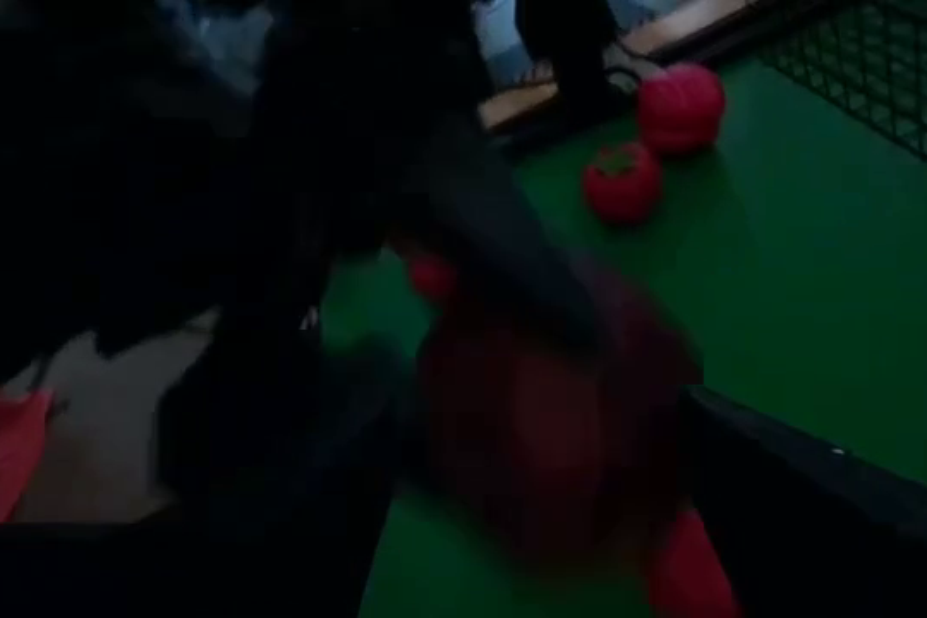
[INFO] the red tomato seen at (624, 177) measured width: 63 mm
